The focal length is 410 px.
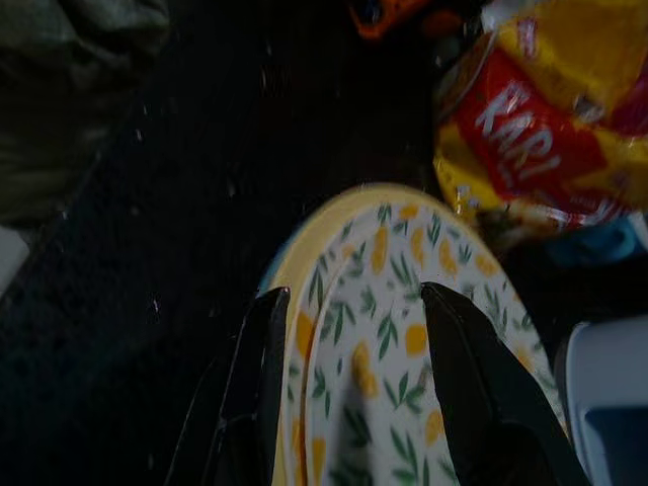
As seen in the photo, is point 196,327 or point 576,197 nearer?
point 196,327

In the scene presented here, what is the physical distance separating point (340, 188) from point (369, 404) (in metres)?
0.108

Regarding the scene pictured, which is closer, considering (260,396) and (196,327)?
(260,396)

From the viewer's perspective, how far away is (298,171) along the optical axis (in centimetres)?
19.4

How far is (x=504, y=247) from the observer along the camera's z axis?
0.960 ft

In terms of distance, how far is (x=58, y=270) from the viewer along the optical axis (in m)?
0.108

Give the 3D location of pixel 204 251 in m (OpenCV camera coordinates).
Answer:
(-0.041, 0.006, 0.141)

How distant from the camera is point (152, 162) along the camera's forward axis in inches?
5.51

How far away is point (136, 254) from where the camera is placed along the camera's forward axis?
0.124 meters

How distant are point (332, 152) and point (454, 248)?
0.081 metres

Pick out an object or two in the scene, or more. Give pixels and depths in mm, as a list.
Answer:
- plate (405, 333): 173 mm

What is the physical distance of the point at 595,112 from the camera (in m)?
0.255

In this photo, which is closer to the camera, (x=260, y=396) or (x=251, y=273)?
(x=260, y=396)

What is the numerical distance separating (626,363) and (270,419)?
0.324 metres

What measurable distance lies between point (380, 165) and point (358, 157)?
0.064ft

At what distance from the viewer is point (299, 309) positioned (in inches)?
4.94

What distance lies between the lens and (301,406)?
113 mm

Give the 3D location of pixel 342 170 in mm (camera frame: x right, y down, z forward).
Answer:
(10, -34, 221)
